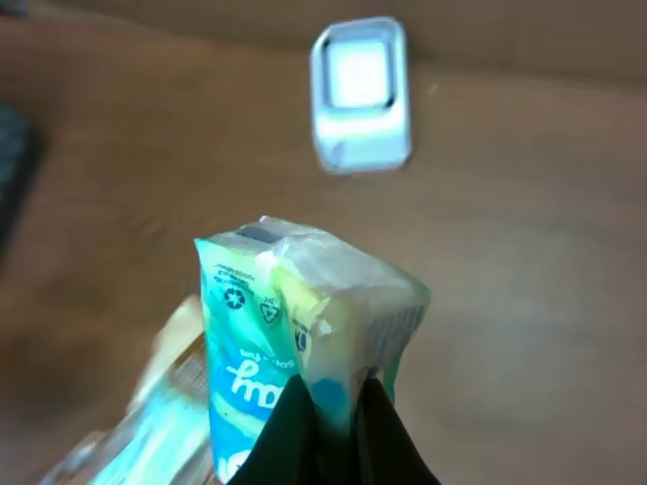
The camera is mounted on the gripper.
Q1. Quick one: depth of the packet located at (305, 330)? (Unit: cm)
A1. 8.3

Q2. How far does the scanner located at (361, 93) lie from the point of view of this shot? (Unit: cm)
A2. 42.2

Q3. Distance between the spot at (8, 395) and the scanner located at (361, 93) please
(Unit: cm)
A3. 51.2

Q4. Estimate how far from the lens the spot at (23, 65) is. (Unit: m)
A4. 0.666

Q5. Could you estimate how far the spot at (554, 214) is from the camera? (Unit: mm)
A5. 414

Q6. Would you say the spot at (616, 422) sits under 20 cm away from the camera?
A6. No.

